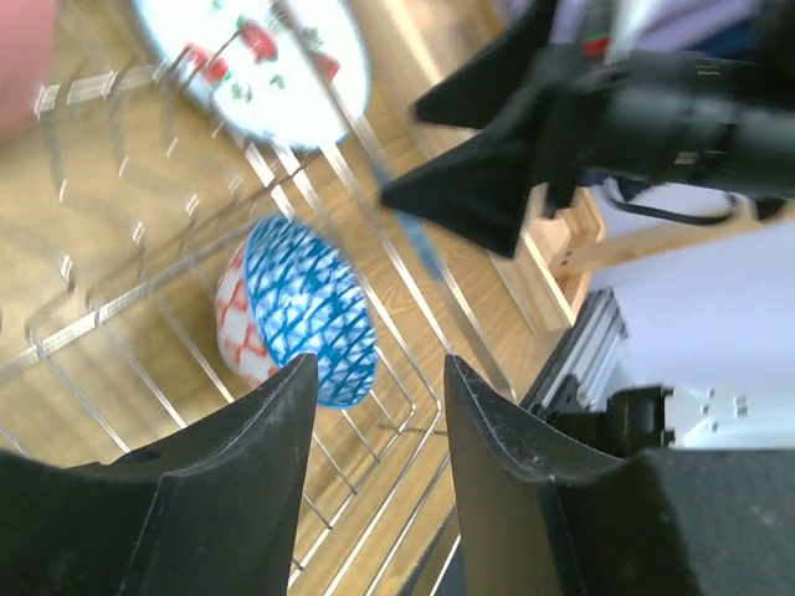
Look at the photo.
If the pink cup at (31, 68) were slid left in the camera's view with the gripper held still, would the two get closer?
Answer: no
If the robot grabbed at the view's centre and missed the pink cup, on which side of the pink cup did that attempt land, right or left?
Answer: right
